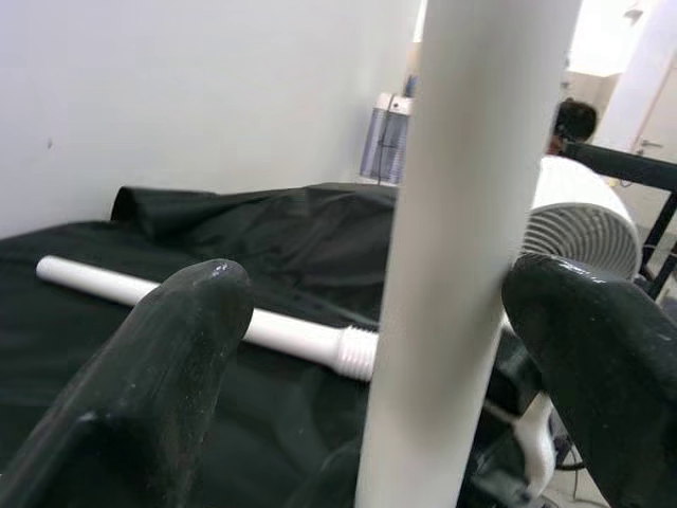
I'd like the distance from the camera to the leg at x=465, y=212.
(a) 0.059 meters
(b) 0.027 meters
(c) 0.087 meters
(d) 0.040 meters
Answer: (c) 0.087 meters
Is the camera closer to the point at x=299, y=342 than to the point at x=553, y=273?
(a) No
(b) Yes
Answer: (a) No
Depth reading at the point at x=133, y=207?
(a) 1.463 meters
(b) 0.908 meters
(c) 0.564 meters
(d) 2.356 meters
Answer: (c) 0.564 meters
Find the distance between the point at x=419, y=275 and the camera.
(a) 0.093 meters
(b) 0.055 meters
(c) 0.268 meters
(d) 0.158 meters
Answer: (a) 0.093 meters
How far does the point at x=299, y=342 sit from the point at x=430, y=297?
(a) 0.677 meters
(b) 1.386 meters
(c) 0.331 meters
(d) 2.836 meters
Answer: (c) 0.331 meters
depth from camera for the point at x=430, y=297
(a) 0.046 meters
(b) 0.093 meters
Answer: (b) 0.093 meters
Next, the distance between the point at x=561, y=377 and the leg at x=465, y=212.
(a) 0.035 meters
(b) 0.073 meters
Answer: (a) 0.035 meters
